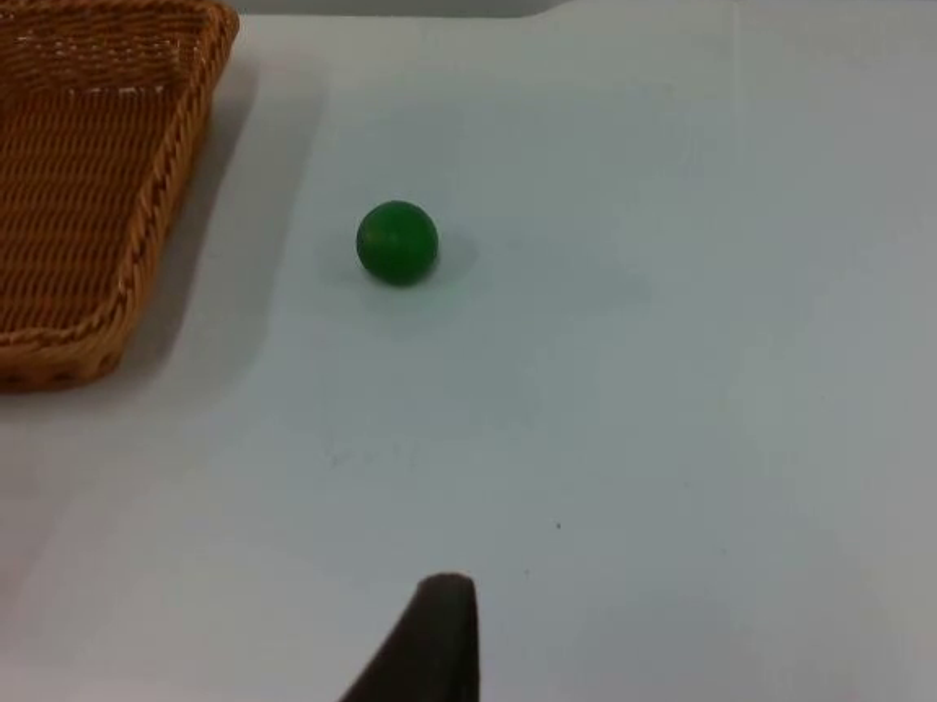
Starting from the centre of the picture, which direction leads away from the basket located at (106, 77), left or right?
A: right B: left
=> A: right
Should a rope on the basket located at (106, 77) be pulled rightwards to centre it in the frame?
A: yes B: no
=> A: yes
